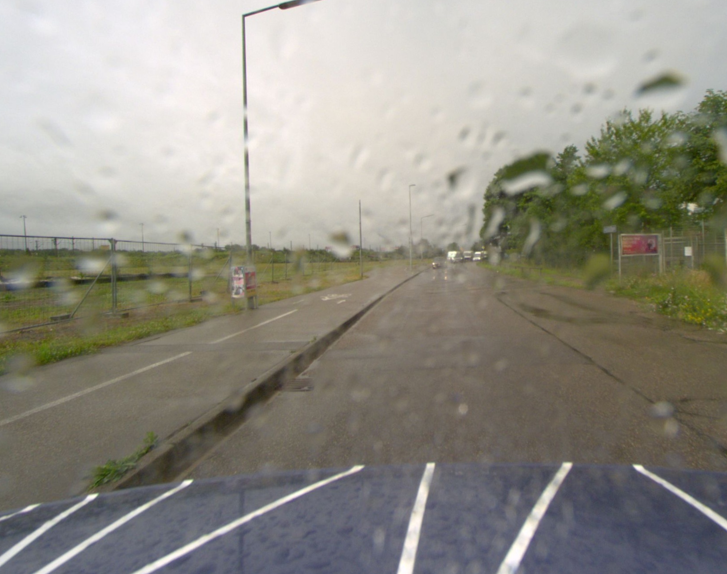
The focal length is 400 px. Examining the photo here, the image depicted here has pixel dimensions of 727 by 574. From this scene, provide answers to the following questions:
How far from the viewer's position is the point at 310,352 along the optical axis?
276 inches

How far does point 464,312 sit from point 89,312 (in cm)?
1225

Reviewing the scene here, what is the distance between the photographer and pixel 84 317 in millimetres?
13158

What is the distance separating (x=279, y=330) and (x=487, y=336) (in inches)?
174

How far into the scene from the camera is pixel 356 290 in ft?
62.6

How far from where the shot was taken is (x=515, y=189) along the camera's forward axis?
159 ft

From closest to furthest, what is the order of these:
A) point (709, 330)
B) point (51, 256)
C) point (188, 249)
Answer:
1. point (709, 330)
2. point (51, 256)
3. point (188, 249)

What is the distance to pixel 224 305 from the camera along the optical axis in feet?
45.8

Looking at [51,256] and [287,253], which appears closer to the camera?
[51,256]

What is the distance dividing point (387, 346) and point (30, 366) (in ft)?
17.1

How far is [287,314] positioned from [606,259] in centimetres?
2068

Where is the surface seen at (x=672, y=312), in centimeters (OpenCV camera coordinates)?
(720, 63, 838)

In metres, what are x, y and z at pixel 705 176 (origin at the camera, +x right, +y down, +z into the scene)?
(11.37, -3.66, 11.52)

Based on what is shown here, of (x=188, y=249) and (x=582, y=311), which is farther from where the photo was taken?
(x=188, y=249)

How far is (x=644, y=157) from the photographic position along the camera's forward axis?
713 inches

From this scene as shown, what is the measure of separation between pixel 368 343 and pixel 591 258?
22237 mm

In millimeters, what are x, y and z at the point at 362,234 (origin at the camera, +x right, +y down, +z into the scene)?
(162, -3682, 28341)

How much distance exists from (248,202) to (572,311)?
9.53 meters

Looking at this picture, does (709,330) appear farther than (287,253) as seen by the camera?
No

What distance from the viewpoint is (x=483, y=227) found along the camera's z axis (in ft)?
200

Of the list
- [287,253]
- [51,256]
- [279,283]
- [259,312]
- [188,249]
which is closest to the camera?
[51,256]

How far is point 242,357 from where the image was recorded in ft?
22.9

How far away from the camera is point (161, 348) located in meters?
8.13
